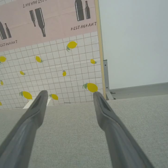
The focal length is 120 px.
Depth comparison of pixel (73, 138) and pixel (16, 43): the farther is pixel (16, 43).
Depth comparison of pixel (79, 54) and pixel (20, 100): the farther is pixel (20, 100).
Depth comparison of pixel (66, 160) and pixel (100, 70): the farther is pixel (100, 70).
